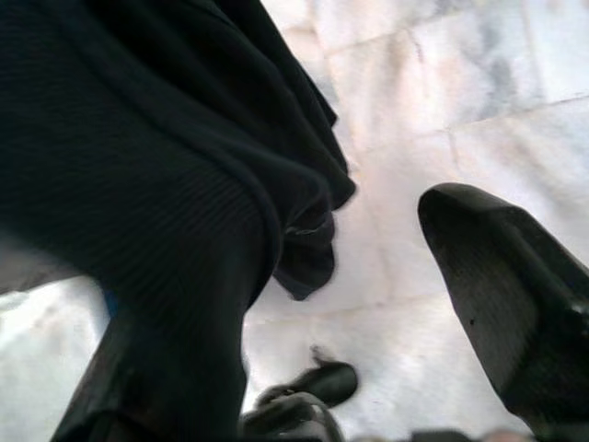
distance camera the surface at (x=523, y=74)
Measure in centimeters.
Close to 75.8 centimeters.
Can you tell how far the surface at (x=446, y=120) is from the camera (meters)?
It's roughly 0.761 meters from the lens.
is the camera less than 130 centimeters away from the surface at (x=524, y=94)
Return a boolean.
True
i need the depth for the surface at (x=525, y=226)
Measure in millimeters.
That's 69 millimeters.
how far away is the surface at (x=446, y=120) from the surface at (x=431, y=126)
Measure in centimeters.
~3.4 centimeters
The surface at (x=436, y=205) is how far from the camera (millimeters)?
The surface at (x=436, y=205) sits about 94 millimeters away.
